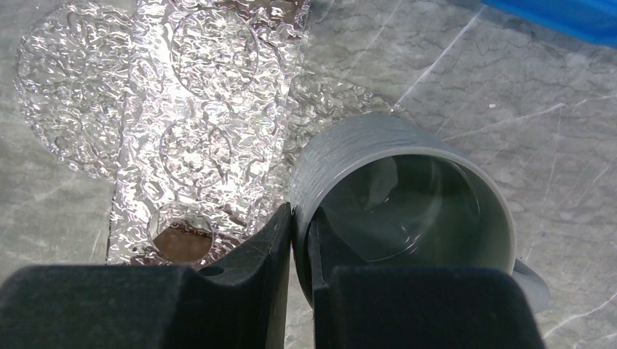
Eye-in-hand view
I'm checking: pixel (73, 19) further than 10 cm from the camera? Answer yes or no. Yes.
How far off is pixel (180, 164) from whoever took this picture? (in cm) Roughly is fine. Its depth is about 16 cm.
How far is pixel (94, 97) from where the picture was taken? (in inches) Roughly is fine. 8 in.
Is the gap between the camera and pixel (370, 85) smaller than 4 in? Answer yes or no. No.
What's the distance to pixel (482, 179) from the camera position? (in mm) That's 124 mm.
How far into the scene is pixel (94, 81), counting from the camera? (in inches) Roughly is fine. The camera is 8 in from pixel (94, 81).
